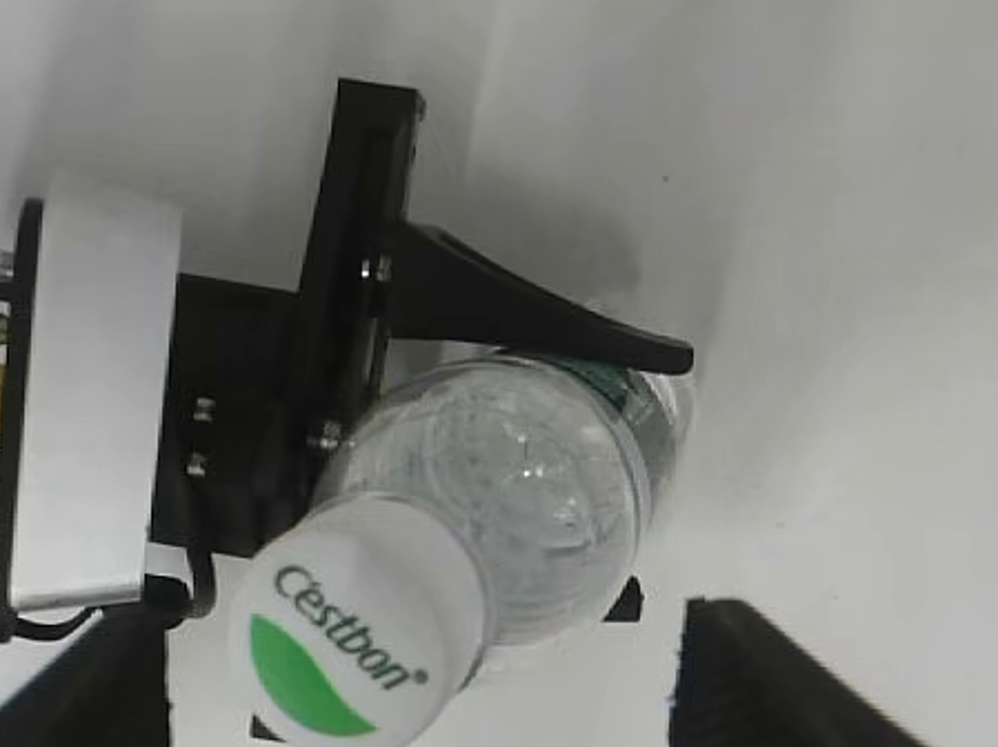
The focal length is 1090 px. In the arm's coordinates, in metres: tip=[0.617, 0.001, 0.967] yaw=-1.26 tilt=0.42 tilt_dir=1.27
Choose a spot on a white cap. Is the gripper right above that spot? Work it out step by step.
White cap: pixel (356, 612)
Where the gripper would land: (580, 500)
Offset right in the image ≈ -0.017 m
Offset up in the image ≈ -0.002 m
Image right, in the arm's axes = (cos(yaw), sin(yaw)) = (cos(-1.26), sin(-1.26)) = (0.306, -0.952)
Image up, in the arm's axes = (-sin(yaw), cos(yaw)) = (0.952, 0.306)
Move = offset right × image right + offset up × image up = -0.017 × (0.306, -0.952) + (-0.002) × (0.952, 0.306) = (-0.007, 0.016) m
New position = tip + move = (0.617, 0.001) + (-0.007, 0.016) = (0.610, 0.017) m
Distance to move = √((-0.007)² + 0.016²) = 0.017 m
Lined up (within 0.02 m)? 0.017 < 0.02, so yes
